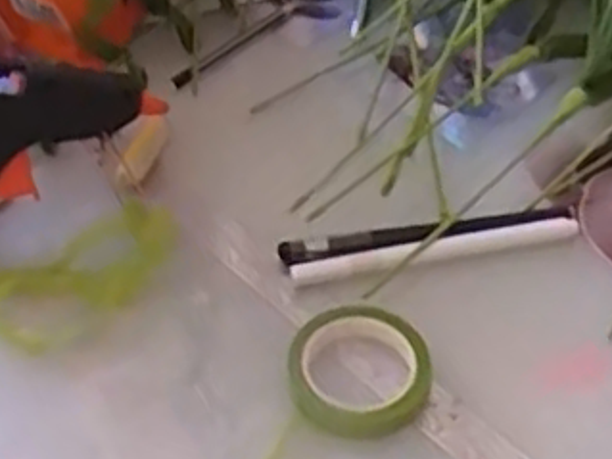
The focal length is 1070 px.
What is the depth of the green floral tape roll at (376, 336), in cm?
45.7
